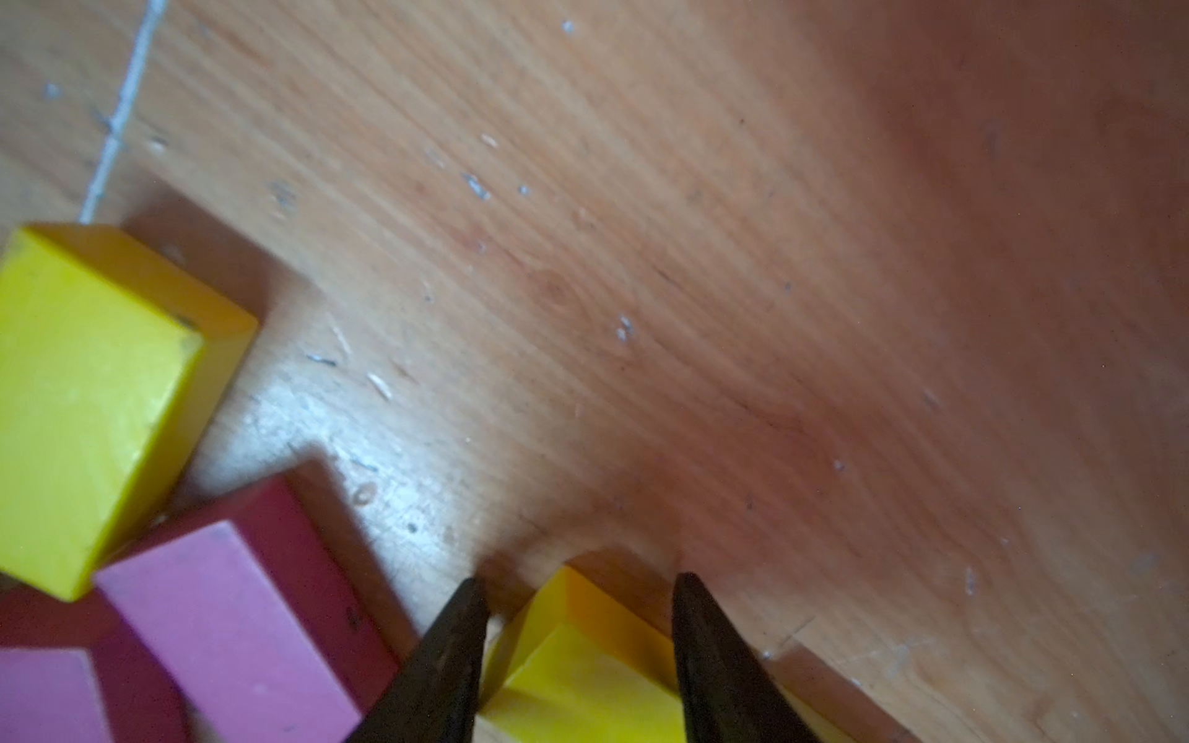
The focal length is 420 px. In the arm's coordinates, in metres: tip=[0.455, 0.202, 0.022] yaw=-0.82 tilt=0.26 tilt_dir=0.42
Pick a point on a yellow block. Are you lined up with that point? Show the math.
Yellow block: at (579, 672)
Where the gripper would land: (586, 603)
Gap right in the image: about -0.002 m
Gap up in the image: about -0.005 m
Image right, in the arm's axes = (cos(yaw), sin(yaw)) = (cos(-0.82), sin(-0.82)) = (0.682, -0.731)
Image up, in the arm's axes = (-sin(yaw), cos(yaw)) = (0.731, 0.682)
Move = gap right * image right + gap up * image up = -0.002 * (0.682, -0.731) + (-0.005) * (0.731, 0.682) = (-0.005, -0.002) m
Target = tip + move = (0.455, 0.202) + (-0.005, -0.002) = (0.450, 0.200) m
Distance to move = sqrt((-0.005)^2 + (-0.002)^2) = 0.005 m
Lined up (within 0.02 m)? 0.005 < 0.02, so yes
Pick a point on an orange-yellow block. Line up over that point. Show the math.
Orange-yellow block: at (126, 342)
Where the gripper would land: (586, 603)
Gap right in the image: about -0.074 m
Gap up in the image: about 0.058 m
Image right, in the arm's axes = (cos(yaw), sin(yaw)) = (cos(-0.82), sin(-0.82)) = (0.682, -0.731)
Image up, in the arm's axes = (-sin(yaw), cos(yaw)) = (0.731, 0.682)
Move = gap right * image right + gap up * image up = -0.074 * (0.682, -0.731) + 0.058 * (0.731, 0.682) = (-0.008, 0.094) m
Target = tip + move = (0.455, 0.202) + (-0.008, 0.094) = (0.447, 0.296) m
Distance to move = sqrt((-0.008)^2 + 0.094^2) = 0.094 m
Lined up already (within 0.02 m)? 0.094 >= 0.02, so no
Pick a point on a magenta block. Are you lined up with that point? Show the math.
Magenta block: at (233, 594)
Where the gripper would land: (586, 603)
Gap right in the image: about -0.066 m
Gap up in the image: about 0.014 m
Image right, in the arm's axes = (cos(yaw), sin(yaw)) = (cos(-0.82), sin(-0.82)) = (0.682, -0.731)
Image up, in the arm's axes = (-sin(yaw), cos(yaw)) = (0.731, 0.682)
Move = gap right * image right + gap up * image up = -0.066 * (0.682, -0.731) + 0.014 * (0.731, 0.682) = (-0.035, 0.058) m
Target = tip + move = (0.455, 0.202) + (-0.035, 0.058) = (0.420, 0.260) m
Distance to move = sqrt((-0.035)^2 + 0.058^2) = 0.068 m
Lined up (within 0.02 m)? 0.068 >= 0.02, so no
